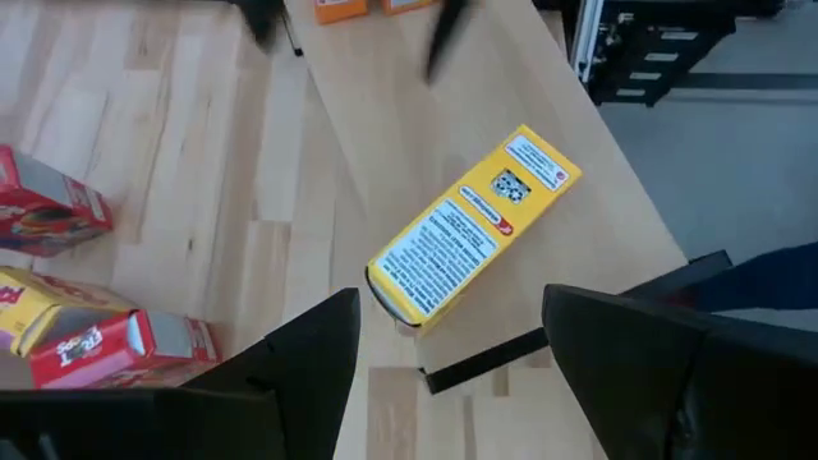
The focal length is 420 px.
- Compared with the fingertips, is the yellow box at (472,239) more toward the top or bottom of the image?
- The yellow box at (472,239) is closer to the top edge than the fingertips.
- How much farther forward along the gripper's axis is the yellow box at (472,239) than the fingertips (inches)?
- Something like 4.1 in.
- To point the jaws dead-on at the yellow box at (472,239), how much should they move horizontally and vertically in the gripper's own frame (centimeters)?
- Move the gripper 2.0 cm right and 2.1 cm down.
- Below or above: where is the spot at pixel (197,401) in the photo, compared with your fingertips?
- In the photo, the spot at pixel (197,401) is below the fingertips.
